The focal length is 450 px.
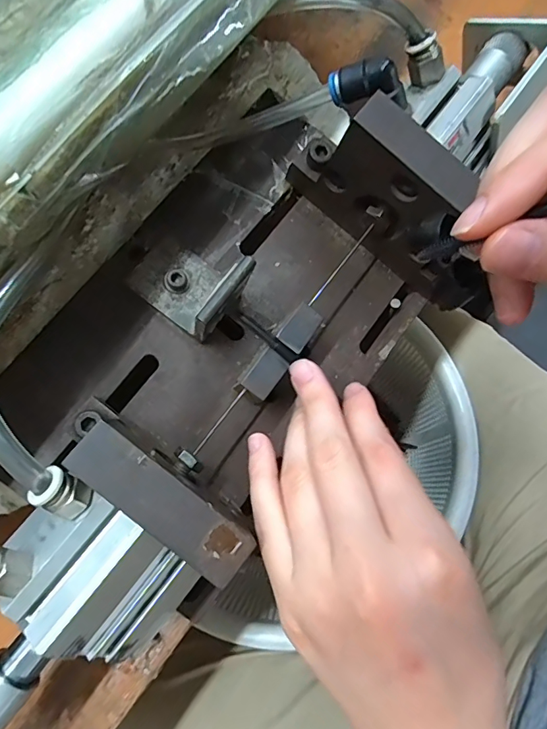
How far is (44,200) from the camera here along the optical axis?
15.8 cm

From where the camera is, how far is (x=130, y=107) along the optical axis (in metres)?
0.166

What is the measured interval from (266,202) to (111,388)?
0.130 metres

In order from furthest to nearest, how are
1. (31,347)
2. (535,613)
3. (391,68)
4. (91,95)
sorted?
(535,613), (31,347), (391,68), (91,95)

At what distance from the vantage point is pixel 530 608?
331 mm

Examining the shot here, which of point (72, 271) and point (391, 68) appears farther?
point (72, 271)

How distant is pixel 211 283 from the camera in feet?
0.771

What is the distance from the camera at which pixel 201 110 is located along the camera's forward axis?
0.890 feet

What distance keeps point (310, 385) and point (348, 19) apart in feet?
1.088

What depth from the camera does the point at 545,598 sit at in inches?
13.02

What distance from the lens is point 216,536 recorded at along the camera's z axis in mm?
158

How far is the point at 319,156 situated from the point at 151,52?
0.098 m

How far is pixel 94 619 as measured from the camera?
0.529ft

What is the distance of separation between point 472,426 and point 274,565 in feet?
1.064

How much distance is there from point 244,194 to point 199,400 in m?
0.115

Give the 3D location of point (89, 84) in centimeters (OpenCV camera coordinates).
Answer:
(-6.3, -9.5, 15.5)

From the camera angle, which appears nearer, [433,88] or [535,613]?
[433,88]

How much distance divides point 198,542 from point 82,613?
48mm

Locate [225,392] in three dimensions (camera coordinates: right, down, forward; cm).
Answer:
(-2.5, 1.4, 23.4)

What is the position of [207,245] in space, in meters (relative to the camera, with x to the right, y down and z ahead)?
(-0.035, -0.063, 0.241)

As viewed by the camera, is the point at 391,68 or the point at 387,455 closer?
the point at 387,455

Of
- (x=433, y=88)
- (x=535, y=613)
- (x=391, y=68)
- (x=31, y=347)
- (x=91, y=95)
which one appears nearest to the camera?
(x=91, y=95)

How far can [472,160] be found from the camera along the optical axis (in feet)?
0.751
